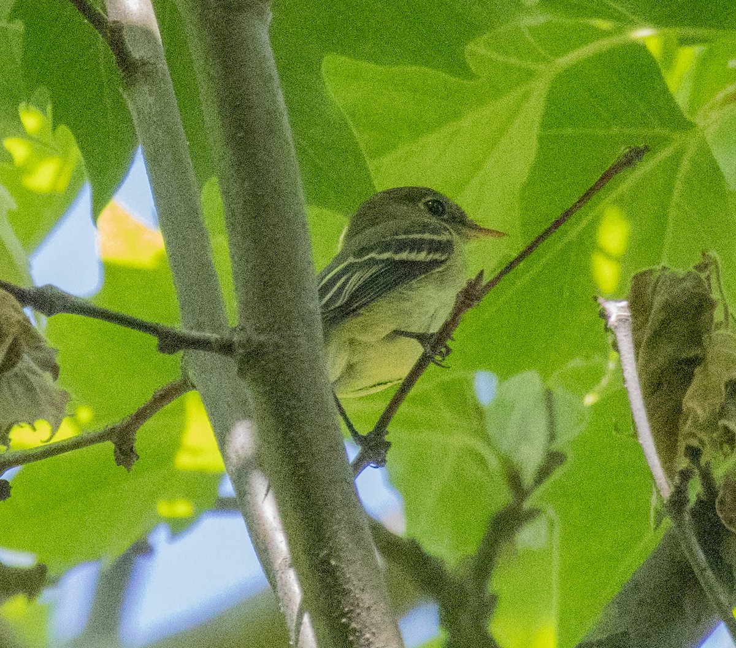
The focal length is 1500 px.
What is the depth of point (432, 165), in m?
0.296
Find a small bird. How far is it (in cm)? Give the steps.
Location: (392, 286)
Edge pixels: (339, 396), (437, 191)
Span in pixels = √((437 - 339)² + (396 - 191)²) = 227 px
Real span ≈ 5.2 cm
Depth = focal length · real span / span in pixels = 1500 · 5.2 / 227 = 34.4 cm
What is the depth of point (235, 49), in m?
0.236
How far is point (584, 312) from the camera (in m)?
0.300
